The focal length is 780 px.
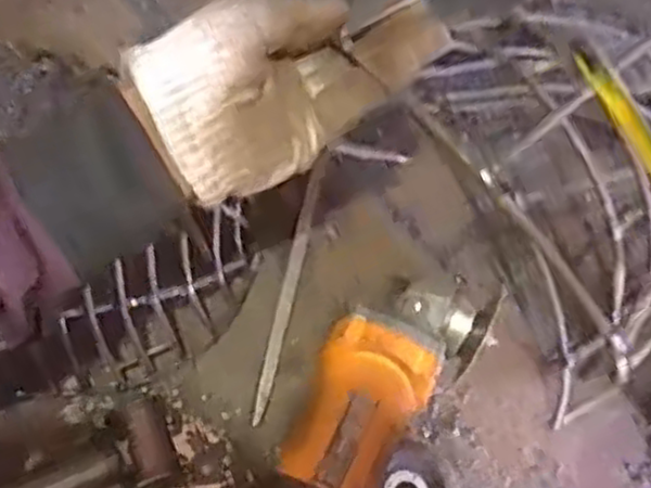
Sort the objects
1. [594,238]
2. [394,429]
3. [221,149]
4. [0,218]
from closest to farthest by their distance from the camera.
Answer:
[0,218], [221,149], [394,429], [594,238]

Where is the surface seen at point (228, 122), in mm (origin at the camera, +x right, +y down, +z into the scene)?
(-44, -55, 353)

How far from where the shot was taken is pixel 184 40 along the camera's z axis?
348 mm

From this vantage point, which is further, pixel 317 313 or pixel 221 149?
pixel 317 313

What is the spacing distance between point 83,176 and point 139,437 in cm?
19.0

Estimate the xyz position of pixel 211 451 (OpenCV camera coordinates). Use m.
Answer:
(-0.073, 0.133, 0.488)

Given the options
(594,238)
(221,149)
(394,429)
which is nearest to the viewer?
(221,149)

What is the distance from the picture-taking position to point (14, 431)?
1.569 feet

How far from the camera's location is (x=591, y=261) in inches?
22.15

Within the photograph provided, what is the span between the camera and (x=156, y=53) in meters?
0.344

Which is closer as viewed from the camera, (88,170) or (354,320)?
(88,170)

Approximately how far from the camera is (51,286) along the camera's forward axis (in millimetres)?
343

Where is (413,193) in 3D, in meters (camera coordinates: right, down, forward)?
(0.063, -0.036, 0.576)

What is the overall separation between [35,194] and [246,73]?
112 mm

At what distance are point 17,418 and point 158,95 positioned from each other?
0.847ft

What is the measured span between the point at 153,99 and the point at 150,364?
22.3 cm

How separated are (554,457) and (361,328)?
165 mm

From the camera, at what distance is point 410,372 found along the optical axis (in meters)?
0.460

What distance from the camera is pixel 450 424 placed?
1.686 ft

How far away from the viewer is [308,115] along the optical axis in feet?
1.245

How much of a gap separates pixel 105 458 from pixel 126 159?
8.26 inches

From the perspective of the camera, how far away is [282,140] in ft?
1.210

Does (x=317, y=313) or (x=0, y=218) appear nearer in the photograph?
(x=0, y=218)
